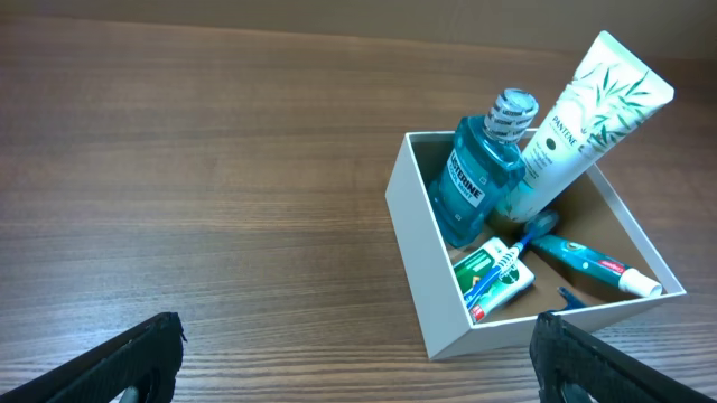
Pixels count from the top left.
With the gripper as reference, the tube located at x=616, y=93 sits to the right.
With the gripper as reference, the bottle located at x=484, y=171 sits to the right.
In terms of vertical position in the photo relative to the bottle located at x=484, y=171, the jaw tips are further down.
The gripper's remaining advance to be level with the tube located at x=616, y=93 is 206 mm.
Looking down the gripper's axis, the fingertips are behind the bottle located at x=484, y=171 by 215 mm.
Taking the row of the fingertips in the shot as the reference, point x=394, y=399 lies below it.
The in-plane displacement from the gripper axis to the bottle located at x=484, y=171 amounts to 106 mm to the right and 39 mm down.
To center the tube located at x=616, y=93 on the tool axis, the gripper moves 192 mm to the right and 27 mm up.
